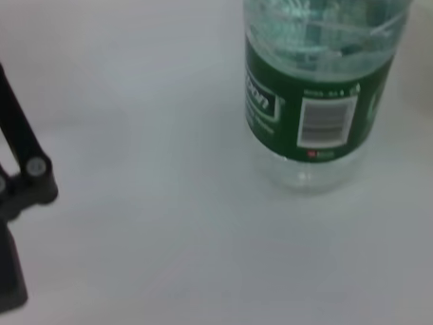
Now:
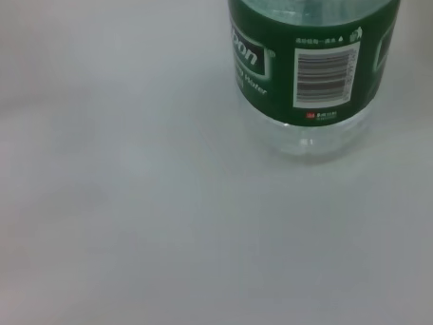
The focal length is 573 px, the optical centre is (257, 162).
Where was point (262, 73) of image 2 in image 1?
[272, 116]
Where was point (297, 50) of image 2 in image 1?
[304, 100]
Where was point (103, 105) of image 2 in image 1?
[123, 134]
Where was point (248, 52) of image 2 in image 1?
[260, 97]
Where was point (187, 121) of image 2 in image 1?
[198, 152]
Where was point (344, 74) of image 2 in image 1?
[342, 121]
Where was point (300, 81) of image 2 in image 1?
[305, 125]
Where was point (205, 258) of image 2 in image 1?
[212, 277]
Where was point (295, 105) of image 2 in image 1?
[299, 144]
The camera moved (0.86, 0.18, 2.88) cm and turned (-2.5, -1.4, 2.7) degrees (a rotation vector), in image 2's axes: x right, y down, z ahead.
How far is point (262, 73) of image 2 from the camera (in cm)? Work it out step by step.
Match in image 1: (272, 116)
Lens distortion: small
Corrected for the turn = (272, 116) rotated by (2.5, 1.4, -2.7) degrees = (283, 90)
Shift in x = 283 - 262 = 21 px
Pixels from centre = 283 - 257 = 26 px
Depth = (focal length × move right - pixels from centre × move ahead) / shift = (573 × 0.86 - 26 × 2.88) / 21 = (492.78 - 74.88) / 21 = 417.9 / 21 = 19.9 cm
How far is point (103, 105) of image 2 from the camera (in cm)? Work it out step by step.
Match in image 1: (123, 134)
Lens distortion: small
Corrected for the turn = (123, 134) rotated by (2.5, 1.4, -2.7) degrees = (136, 115)
Shift in x = 136 - 103 = 33 px
Pixels from centre = 136 - 257 = -121 px
Depth = (focal length × move right - pixels from centre × move ahead) / shift = (573 × 0.86 - (-121) × 2.88) / 33 = (492.78 - (-348.48)) / 33 = 841.26 / 33 = 25.5 cm
